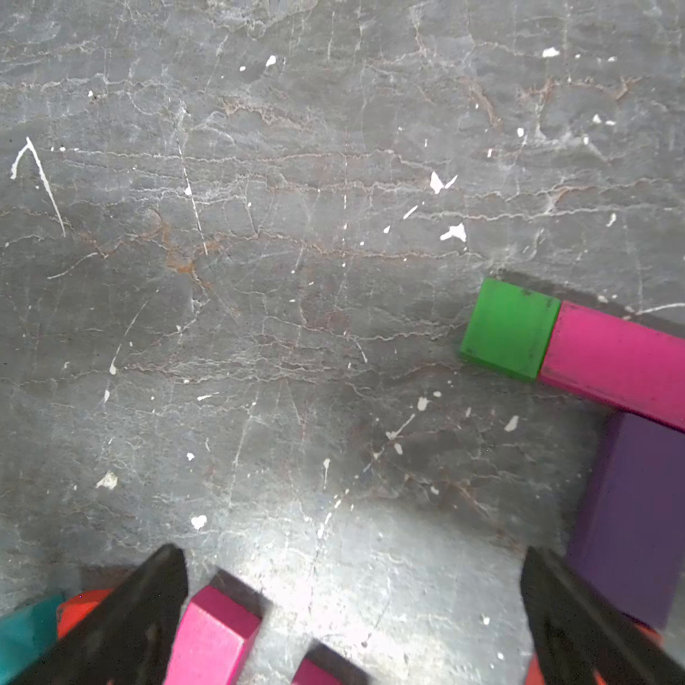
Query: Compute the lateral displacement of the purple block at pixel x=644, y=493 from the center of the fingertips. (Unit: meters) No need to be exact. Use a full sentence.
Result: The left/right gap between the gripper fingers and the purple block at pixel x=644, y=493 measures 0.10 m right.
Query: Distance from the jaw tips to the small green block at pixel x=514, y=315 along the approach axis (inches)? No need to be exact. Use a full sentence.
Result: In the pointing direction, the distance still to close between the jaws and the small green block at pixel x=514, y=315 is 3 in.
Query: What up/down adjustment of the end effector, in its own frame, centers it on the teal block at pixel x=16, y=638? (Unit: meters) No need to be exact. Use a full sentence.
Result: The TCP, moving up or down in the gripper frame to center on the teal block at pixel x=16, y=638, needs to go 0.09 m down.
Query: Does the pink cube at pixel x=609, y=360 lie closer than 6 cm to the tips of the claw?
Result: no
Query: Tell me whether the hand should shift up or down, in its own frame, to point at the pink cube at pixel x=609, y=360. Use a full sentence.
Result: In the gripper frame, pointing straight at the pink cube at pixel x=609, y=360 requires the gripper to move up.
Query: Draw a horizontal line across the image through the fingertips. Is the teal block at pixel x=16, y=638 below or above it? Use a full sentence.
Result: The teal block at pixel x=16, y=638 appears below the fingertips in the image.
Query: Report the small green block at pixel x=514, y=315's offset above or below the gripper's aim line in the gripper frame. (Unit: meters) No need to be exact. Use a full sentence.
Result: The TCP, moving up or down in the tool frame to center on the small green block at pixel x=514, y=315, needs to go 0.03 m up.
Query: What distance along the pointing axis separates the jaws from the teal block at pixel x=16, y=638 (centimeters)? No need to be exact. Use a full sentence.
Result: The approach depth from the fingertips to the teal block at pixel x=16, y=638 is about 3 cm.
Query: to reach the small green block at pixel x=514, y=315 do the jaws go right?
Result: yes
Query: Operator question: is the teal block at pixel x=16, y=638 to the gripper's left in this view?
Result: yes
